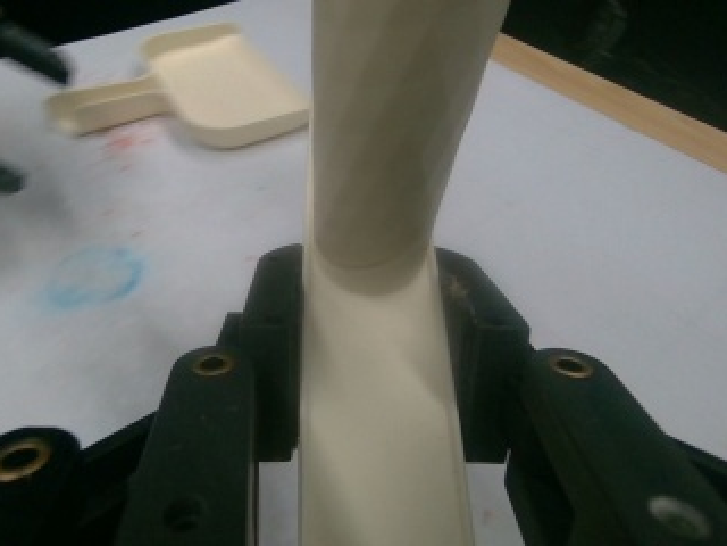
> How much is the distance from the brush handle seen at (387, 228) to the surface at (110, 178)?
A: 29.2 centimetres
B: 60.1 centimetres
A
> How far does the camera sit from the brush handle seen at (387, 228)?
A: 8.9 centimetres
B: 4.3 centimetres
A
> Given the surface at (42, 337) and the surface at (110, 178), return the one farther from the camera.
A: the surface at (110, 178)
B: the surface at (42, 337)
A
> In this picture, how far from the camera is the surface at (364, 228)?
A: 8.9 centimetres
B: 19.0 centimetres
A
